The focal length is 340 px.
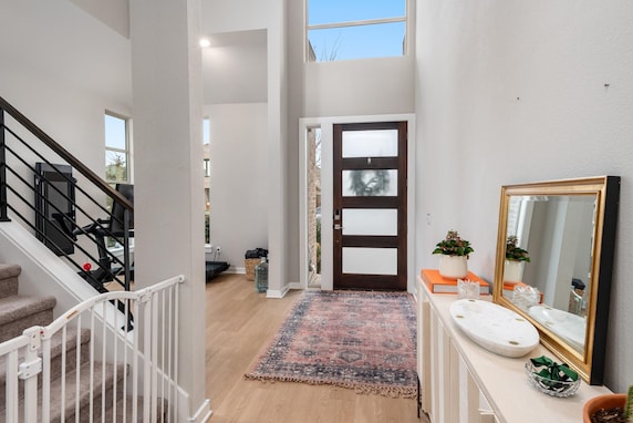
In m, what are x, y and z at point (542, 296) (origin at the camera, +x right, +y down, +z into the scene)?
(0.73, 0.27, 1.13)

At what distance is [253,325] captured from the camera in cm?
332

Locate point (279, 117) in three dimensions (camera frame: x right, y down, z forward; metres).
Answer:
(-0.46, -1.13, 4.18)

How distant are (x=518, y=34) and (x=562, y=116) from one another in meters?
0.51

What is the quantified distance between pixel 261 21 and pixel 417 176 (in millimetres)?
2637

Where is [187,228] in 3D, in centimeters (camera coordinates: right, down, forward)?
(-67, 9, 175)

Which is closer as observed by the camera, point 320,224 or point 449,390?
point 449,390

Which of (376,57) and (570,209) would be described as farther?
(376,57)

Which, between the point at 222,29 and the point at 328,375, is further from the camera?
the point at 222,29

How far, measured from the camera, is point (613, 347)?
85cm

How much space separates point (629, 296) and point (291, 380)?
1.98 meters

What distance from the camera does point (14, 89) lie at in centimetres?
388

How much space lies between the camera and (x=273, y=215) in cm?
420

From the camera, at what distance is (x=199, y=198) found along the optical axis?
1857mm

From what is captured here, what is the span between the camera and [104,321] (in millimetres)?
1259

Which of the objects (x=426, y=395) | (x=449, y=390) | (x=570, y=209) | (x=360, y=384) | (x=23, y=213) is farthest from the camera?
(x=23, y=213)

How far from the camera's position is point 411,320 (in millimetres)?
3408

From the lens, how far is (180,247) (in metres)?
1.76

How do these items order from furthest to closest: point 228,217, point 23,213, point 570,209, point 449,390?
1. point 228,217
2. point 23,213
3. point 449,390
4. point 570,209

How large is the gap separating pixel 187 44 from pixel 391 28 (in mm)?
3642

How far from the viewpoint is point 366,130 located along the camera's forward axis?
451 cm

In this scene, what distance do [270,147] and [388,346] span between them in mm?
2612

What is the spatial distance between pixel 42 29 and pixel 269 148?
2.67 meters
